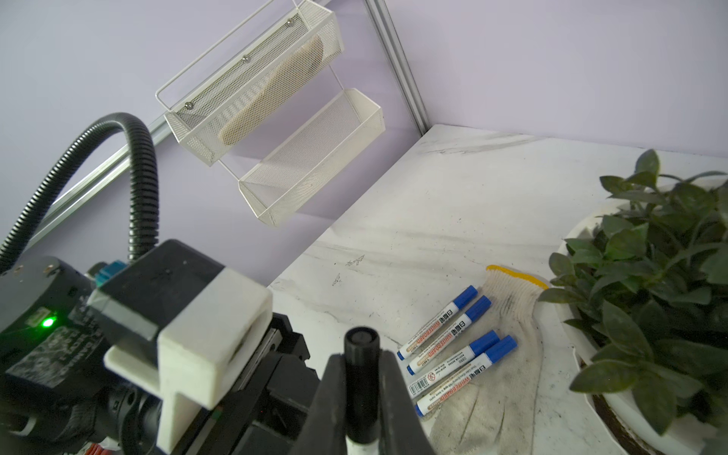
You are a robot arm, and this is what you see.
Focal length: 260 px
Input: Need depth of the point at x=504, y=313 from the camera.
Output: 12.7 inches
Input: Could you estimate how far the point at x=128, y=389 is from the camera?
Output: 5.6 inches
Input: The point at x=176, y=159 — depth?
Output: 20.9 inches
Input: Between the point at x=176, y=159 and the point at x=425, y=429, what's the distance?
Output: 24.4 inches
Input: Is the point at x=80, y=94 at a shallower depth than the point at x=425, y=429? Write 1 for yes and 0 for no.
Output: 0
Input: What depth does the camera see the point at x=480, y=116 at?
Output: 22.6 inches
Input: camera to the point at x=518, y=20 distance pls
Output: 15.2 inches
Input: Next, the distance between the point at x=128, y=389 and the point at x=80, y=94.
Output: 21.4 inches
